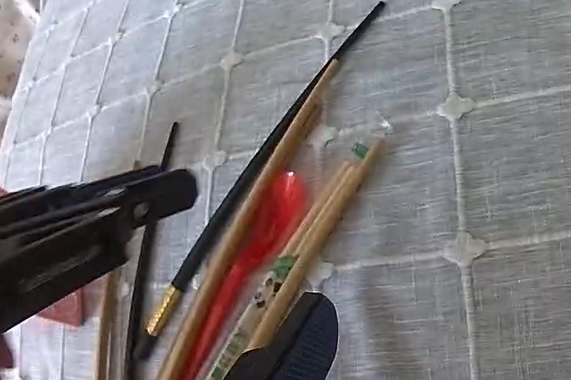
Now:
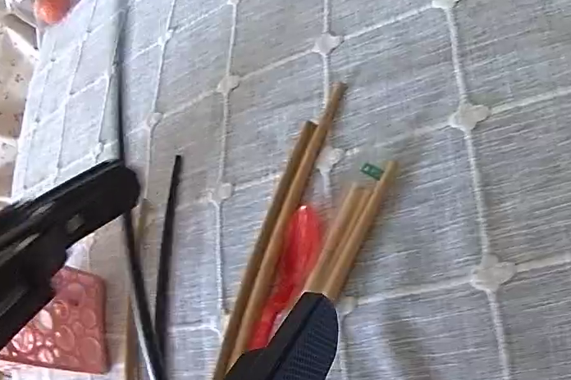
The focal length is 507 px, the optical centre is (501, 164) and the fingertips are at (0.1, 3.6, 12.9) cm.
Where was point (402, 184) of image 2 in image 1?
[387, 163]
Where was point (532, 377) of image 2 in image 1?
[495, 346]
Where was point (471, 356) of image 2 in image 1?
[439, 324]
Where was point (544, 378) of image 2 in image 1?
[506, 348]
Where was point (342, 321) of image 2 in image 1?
[323, 290]
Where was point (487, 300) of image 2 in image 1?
[459, 273]
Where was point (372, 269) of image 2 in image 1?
[353, 239]
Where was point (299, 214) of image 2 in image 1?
[284, 182]
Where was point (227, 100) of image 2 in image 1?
[229, 75]
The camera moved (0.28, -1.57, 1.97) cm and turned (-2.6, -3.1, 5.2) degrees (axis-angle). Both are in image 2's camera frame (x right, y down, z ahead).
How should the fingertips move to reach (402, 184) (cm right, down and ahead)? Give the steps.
In image 1: (387, 163)
Lens distortion: small
With the camera's turn undone = (387, 163) rotated by (2.6, 3.1, -5.2) degrees = (415, 149)
Shift in y = 149 − 184 = -35 px
Pixels from centre = 149 − 164 = -15 px
Depth = (focal length × move down − pixels from centre × move ahead) / shift = (507 × (-1.57) − (-15) × 1.97) / (-35) = (-795.99 − (-29.55)) / (-35) = -766.44 / (-35) = 21.9 cm
Right of the camera = (x − centre x) × depth / focal length = (402 − 501) × 21.9 / 507 = -4.3 cm
Down from the camera = (y − centre y) × depth / focal length = (184 − 164) × 21.9 / 507 = 0.9 cm
Offset = (right, down, depth) − fingertips = (-4.3, 0.9, 21.9) − (0.1, 3.6, 12.9) = (-4.4, -2.7, 9.0) cm
Between the fingers? no
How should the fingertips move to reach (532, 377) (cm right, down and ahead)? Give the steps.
In image 1: (495, 346)
Lens distortion: too large to triangulate
Estimated depth ≈ 17.6 cm
Right of the camera ≈ 1.2 cm
Down from the camera ≈ 7.9 cm
Offset = (right, down, depth) − fingertips = (1.2, 7.9, 17.6) − (0.1, 3.6, 12.9) = (1.1, 4.3, 4.7) cm
Between the fingers? no
